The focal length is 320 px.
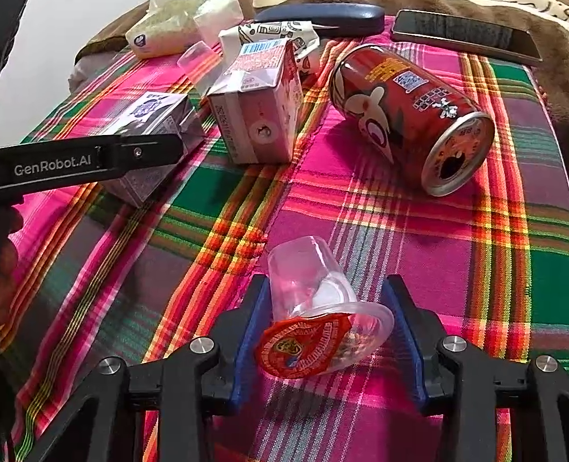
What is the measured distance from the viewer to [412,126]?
0.389ft

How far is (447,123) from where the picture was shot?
0.108 metres

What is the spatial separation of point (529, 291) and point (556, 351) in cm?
3.0

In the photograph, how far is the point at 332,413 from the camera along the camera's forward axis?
10.0 centimetres

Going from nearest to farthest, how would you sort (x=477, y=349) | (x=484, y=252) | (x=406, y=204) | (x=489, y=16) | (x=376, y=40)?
(x=477, y=349) < (x=484, y=252) < (x=406, y=204) < (x=376, y=40) < (x=489, y=16)

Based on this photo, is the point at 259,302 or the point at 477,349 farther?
the point at 259,302

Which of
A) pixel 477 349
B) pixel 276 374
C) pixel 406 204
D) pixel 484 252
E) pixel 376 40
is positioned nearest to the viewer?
pixel 477 349

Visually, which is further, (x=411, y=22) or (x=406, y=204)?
(x=411, y=22)

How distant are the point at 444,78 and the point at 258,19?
21.4cm

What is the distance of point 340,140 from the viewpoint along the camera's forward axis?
0.179 metres

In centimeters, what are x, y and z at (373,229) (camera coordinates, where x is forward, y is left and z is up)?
(14.1, -4.0, 0.1)

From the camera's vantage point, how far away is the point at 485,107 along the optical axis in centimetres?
17.4

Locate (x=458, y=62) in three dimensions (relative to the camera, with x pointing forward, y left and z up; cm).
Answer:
(21.2, -14.3, 14.1)

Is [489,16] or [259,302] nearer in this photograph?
[259,302]

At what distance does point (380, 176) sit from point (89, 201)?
196 mm

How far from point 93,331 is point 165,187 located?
97 mm

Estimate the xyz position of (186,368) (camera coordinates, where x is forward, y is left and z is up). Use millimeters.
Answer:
(70, 24, -33)

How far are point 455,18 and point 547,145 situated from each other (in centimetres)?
20.2

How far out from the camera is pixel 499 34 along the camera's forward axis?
0.221 metres

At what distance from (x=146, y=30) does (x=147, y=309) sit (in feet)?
1.168

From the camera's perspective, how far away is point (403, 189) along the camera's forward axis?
0.149m

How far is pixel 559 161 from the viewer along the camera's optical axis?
134mm

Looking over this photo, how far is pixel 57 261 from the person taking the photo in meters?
0.175
